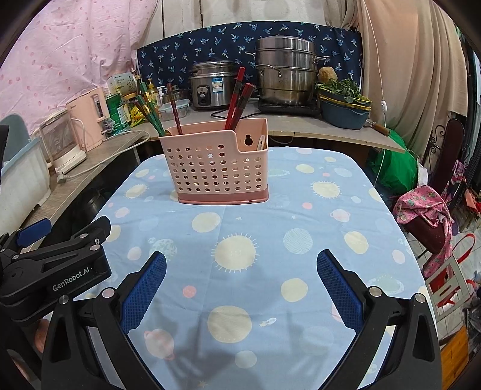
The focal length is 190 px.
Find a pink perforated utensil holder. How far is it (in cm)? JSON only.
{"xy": [216, 165], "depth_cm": 30.9}
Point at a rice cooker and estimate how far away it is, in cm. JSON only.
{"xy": [212, 79], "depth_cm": 72.8}
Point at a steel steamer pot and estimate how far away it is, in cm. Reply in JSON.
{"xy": [286, 61], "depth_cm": 57.6}
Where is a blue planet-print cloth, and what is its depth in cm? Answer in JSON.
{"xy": [241, 313], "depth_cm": 20.1}
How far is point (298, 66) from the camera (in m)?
0.583
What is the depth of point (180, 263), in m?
0.262
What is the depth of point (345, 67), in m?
0.726
